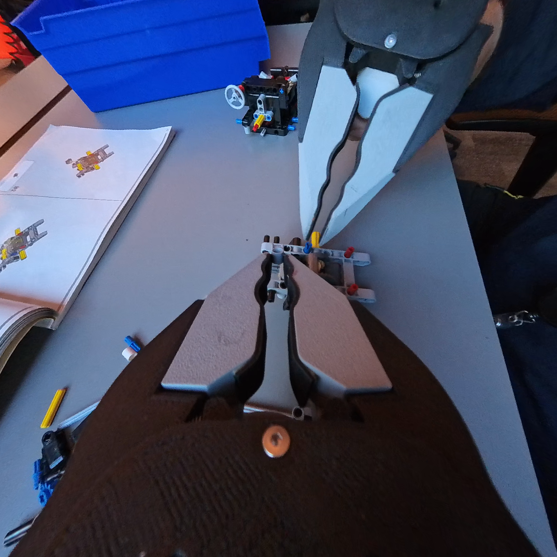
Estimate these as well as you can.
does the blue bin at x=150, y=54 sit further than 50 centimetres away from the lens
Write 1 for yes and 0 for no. 0
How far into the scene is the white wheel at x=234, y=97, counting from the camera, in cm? Estimated at 25.5 centimetres.
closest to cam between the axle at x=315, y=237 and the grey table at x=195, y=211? That's the axle.
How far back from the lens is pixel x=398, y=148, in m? 0.136 metres.
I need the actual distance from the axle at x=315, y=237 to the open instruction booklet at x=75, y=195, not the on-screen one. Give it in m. That's roughly 0.281 metres.
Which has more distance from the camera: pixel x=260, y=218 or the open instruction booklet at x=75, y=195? That would be the open instruction booklet at x=75, y=195.
